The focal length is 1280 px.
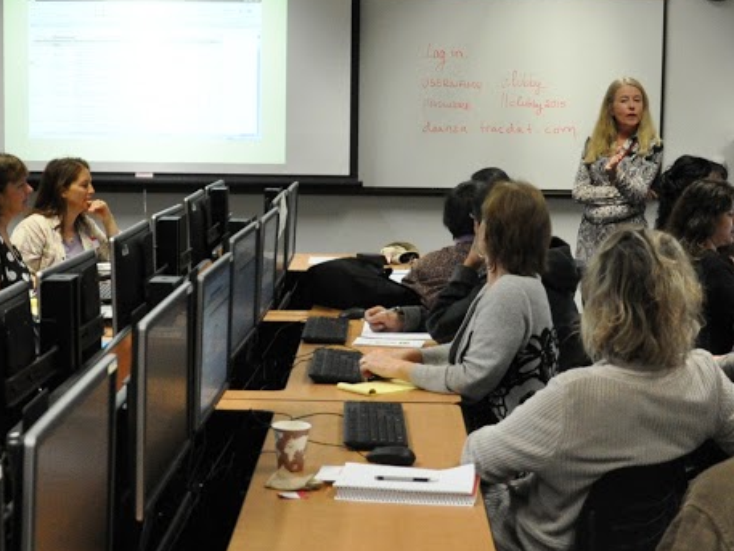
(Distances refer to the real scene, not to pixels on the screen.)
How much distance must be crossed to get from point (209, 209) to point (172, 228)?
3.62ft

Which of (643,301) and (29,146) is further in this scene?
(29,146)

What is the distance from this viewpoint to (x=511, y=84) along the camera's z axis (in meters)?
8.00

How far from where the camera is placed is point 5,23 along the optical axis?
26.2 ft

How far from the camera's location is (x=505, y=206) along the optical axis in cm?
377

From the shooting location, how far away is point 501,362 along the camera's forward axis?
146 inches

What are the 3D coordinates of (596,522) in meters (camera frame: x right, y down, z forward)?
(0.50, 0.54, 2.81)

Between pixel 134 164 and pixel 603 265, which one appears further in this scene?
pixel 134 164

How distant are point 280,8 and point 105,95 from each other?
1.24 metres

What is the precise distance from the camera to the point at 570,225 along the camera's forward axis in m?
8.21

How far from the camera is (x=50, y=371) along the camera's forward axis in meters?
2.37

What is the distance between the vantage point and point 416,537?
8.56 ft

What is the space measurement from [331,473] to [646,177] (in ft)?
14.3

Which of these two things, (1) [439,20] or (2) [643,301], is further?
(1) [439,20]

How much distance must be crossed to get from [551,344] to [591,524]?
43.0 inches

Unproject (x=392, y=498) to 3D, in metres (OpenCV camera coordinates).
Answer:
(0.06, 0.50, 2.86)

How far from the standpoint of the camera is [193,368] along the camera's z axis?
283cm

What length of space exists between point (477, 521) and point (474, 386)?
3.39 ft

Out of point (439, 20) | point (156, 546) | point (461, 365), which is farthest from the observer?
point (439, 20)

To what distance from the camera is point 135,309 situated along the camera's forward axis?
318 cm

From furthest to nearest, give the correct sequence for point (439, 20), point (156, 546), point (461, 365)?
point (439, 20)
point (461, 365)
point (156, 546)

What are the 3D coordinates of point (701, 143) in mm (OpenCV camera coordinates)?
(2095, -828, 8104)

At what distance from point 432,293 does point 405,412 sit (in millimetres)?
1824
